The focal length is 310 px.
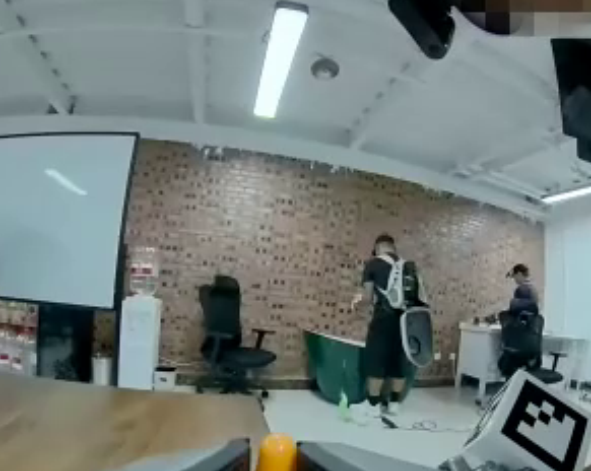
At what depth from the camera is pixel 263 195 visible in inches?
133.17

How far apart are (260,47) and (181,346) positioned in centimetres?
286.4

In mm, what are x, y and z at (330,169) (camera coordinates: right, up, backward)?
(407, 785, -3667)

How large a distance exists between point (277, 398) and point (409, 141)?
3354 millimetres

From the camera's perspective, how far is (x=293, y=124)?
3.626 metres

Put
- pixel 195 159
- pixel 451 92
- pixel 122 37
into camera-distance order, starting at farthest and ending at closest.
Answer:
pixel 195 159
pixel 451 92
pixel 122 37

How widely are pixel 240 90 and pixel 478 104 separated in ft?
7.756

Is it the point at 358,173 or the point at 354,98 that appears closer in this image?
the point at 354,98

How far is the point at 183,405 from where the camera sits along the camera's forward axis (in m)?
0.499

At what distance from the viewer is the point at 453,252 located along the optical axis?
12.869ft

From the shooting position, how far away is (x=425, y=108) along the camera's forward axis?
3069mm

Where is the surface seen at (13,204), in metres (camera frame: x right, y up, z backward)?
(-1.464, 0.233, -1.270)

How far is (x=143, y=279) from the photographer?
2563 millimetres

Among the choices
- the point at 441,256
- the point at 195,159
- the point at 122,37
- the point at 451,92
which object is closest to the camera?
the point at 122,37

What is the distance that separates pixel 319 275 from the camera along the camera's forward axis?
132.66 inches

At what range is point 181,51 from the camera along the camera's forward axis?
8.160ft

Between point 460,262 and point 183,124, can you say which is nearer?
point 183,124

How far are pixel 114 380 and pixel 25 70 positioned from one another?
3194mm

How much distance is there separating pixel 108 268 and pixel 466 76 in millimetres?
3105

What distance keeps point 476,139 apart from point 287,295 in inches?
114.01

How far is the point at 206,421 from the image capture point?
447mm

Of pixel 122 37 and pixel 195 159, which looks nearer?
pixel 122 37

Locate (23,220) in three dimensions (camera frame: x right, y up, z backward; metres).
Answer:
(-1.386, 0.139, -1.267)
